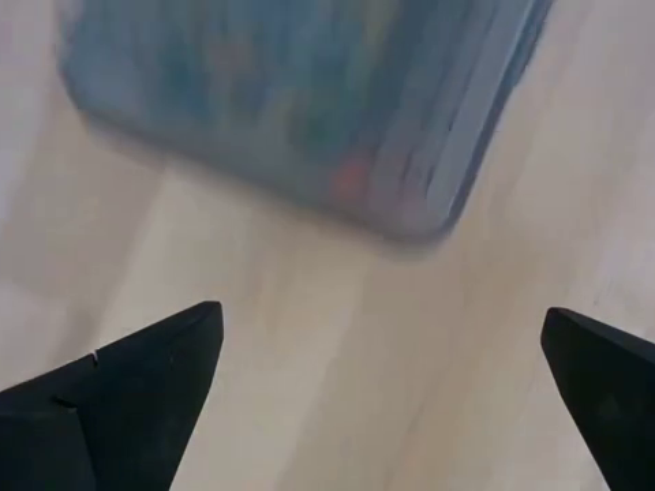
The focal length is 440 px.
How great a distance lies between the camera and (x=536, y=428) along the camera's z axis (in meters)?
0.210

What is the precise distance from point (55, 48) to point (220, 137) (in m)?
0.069

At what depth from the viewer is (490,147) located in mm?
193

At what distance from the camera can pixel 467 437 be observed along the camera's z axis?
0.679 ft

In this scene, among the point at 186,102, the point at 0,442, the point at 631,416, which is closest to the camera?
the point at 0,442

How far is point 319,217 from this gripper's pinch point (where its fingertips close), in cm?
8.8

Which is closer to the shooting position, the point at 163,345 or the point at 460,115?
the point at 163,345

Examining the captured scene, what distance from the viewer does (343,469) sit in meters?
0.202

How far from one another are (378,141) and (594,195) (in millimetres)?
105

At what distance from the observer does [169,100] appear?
0.178 metres

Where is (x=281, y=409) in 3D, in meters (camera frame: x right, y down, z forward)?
(-0.020, 0.073, 0.196)

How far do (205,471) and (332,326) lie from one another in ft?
0.281

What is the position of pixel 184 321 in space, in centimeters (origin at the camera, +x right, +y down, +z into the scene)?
(-3.0, 1.6, 9.3)

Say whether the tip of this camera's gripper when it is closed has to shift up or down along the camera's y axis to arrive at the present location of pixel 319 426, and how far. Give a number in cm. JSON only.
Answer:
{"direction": "down", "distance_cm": 6.2}

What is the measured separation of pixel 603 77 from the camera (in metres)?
0.194

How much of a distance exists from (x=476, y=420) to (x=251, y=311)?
0.118m

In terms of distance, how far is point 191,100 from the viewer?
179 millimetres

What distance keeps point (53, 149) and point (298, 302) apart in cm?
11.4

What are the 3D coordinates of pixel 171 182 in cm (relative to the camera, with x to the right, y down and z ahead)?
(-6.3, -2.6, 18.2)

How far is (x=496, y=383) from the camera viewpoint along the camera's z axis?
0.205m

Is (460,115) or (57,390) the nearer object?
(57,390)

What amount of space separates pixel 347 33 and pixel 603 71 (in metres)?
0.117

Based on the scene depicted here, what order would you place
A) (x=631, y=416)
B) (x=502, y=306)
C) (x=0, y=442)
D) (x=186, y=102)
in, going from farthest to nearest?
1. (x=502, y=306)
2. (x=186, y=102)
3. (x=631, y=416)
4. (x=0, y=442)

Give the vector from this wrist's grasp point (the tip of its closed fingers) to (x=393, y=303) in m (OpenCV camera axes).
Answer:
(0.015, 0.006, 0.087)

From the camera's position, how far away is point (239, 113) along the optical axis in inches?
7.14

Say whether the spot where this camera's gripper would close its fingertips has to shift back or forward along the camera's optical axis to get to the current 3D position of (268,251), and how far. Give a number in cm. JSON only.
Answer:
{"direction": "forward", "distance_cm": 7.9}
